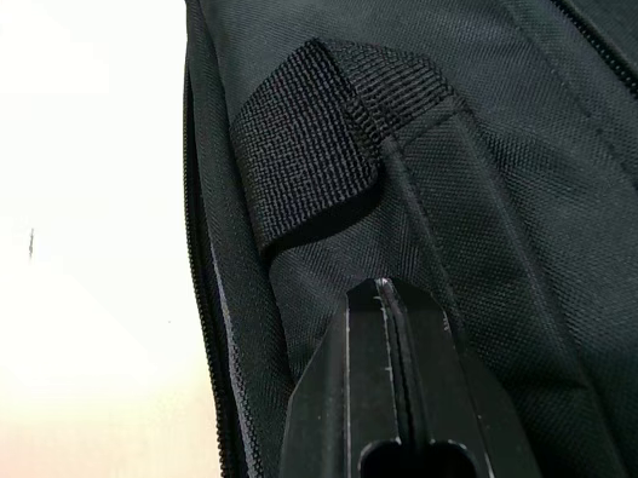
Can you tell how far the handle strap at pixel (x=316, y=134) is from the camera?
Options: 11 cm | 18 cm
11 cm
How far from the camera would you say the spot at (x=389, y=147) is?
Options: 3 cm | 10 cm | 6 cm
10 cm
What's the camera depth reading for the spot at (x=431, y=138)?
Options: 5 cm | 10 cm
10 cm
Ranking the spot at (x=266, y=17) and the spot at (x=492, y=149) by distance from the camera, which comes out farther?
Options: the spot at (x=266, y=17) | the spot at (x=492, y=149)
the spot at (x=266, y=17)
